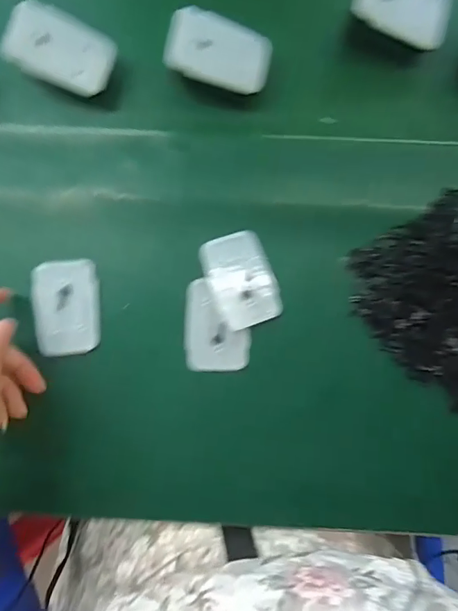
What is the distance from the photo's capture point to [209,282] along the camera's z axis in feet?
1.077

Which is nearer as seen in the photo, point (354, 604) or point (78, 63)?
point (354, 604)

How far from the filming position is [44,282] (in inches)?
13.14

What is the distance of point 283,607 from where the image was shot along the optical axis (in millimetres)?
212

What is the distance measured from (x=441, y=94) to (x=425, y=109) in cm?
1.6

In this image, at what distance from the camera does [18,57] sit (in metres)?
0.309

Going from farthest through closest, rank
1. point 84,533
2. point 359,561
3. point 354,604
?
point 84,533
point 359,561
point 354,604

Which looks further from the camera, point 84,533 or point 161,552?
point 84,533

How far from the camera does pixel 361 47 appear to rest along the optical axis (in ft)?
1.152

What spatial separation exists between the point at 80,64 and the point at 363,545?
0.423 meters

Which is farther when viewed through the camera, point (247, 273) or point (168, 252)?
point (168, 252)

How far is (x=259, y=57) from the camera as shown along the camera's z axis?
1.046 ft

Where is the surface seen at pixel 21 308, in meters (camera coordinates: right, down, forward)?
(-0.164, 0.002, 0.345)

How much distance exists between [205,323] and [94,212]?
4.90 inches

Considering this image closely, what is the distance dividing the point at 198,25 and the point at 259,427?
0.351m

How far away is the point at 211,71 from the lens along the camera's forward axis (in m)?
0.312

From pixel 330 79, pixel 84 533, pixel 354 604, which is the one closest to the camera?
pixel 354 604

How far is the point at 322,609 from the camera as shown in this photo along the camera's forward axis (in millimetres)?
205

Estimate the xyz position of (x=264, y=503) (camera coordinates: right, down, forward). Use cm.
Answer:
(3.5, 19.3, 42.7)

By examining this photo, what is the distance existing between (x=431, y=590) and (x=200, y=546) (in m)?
0.166

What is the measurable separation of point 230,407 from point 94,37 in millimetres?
341

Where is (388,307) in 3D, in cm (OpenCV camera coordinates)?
(12.0, 0.2, 32.7)

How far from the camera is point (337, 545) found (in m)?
0.342
